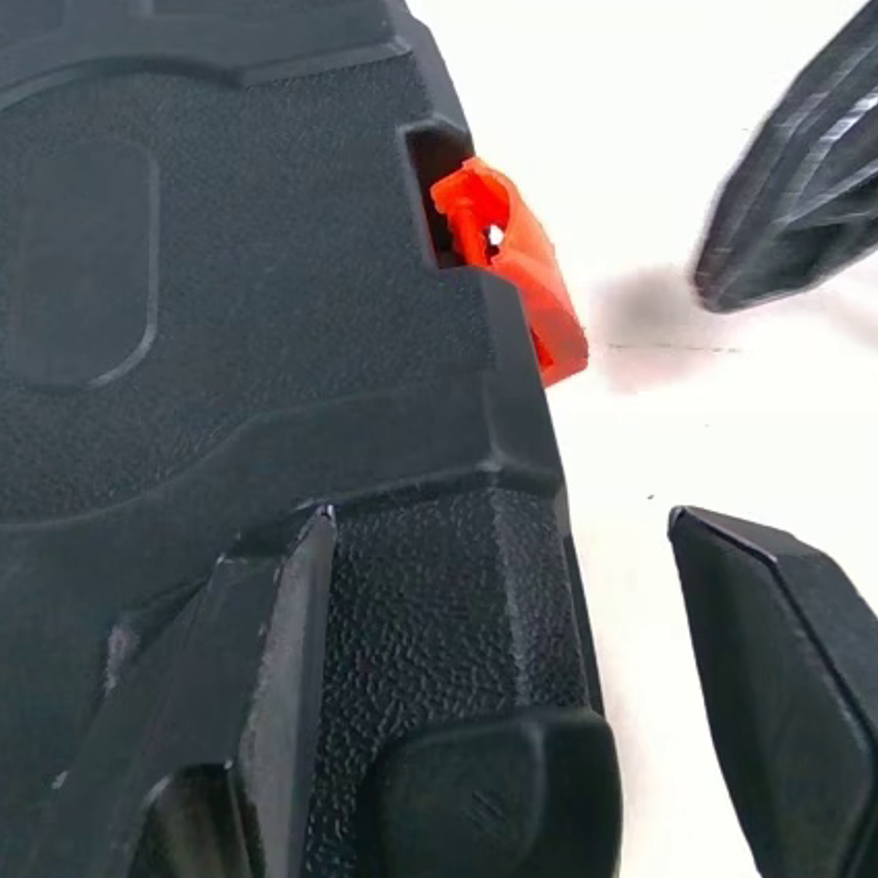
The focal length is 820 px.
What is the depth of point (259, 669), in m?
0.069
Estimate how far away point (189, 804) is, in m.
0.060
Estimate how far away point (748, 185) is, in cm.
14.1
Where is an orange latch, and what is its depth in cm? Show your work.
Pixel: (477, 199)
Edges: (456, 173), (584, 367)
Size in pixels = √((584 - 456)² + (367 - 173)²) = 232 px
Physical size ≈ 4.1 cm
Distance = focal length · physical size / size in pixels = 820 · 4.1 / 232 = 14.5 cm
